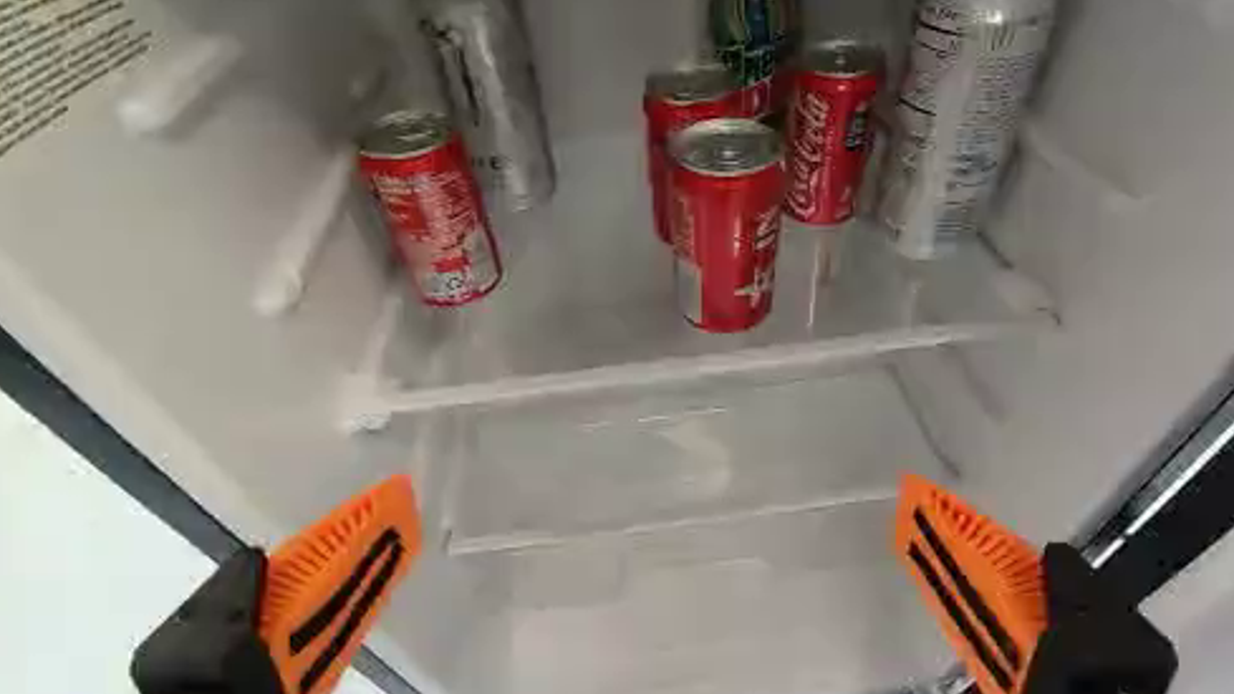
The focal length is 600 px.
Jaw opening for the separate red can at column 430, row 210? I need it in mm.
54

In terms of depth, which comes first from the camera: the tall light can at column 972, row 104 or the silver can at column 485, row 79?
tall light can

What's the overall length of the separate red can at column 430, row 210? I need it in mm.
110

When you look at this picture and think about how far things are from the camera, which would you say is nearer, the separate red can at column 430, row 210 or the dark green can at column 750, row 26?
separate red can

